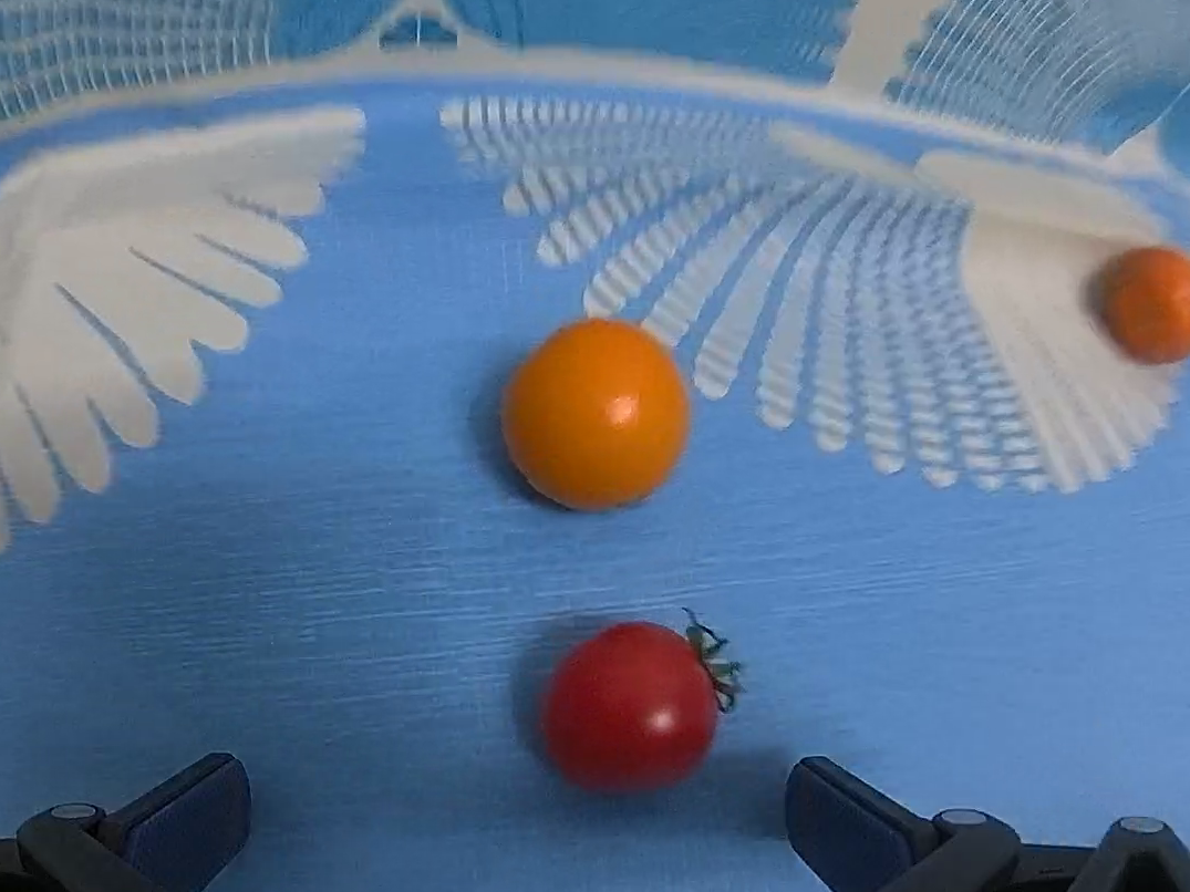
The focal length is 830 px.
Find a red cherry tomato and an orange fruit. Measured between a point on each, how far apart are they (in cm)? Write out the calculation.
Red cherry tomato: pixel (627, 706), depth ≈ 13.9 cm
Orange fruit: pixel (597, 413), depth ≈ 15.2 cm
Offset in the image plane ≈ 5.3 cm
Depth offset = 15.2 − 13.9 = 1.3 cm
Straight-line distance = √(offset in the image plane² + depth offset²) = √(5.3² + 1.3²) = 5.5 cm
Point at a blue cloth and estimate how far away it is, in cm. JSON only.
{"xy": [215, 601], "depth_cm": 16.0}
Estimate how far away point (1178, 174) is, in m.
0.242
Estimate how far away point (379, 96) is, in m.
0.204
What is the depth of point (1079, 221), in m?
0.219
